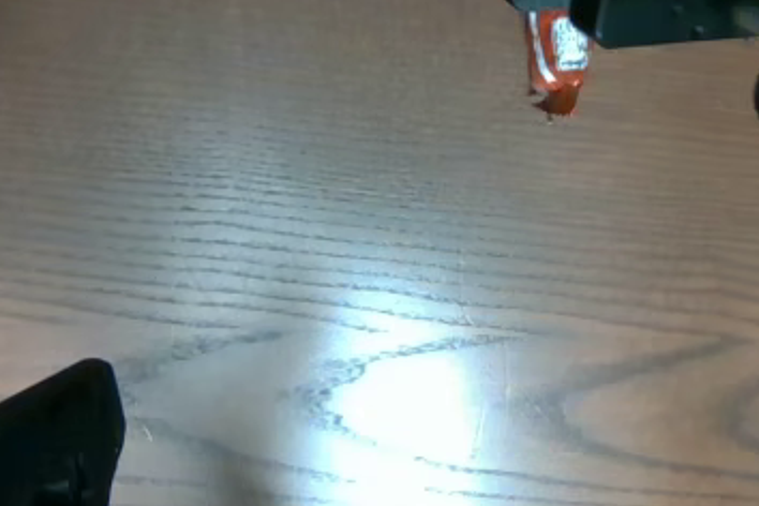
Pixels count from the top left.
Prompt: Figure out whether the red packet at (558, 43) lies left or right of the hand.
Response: right

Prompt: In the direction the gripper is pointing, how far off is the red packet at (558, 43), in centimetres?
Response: around 17.5 centimetres

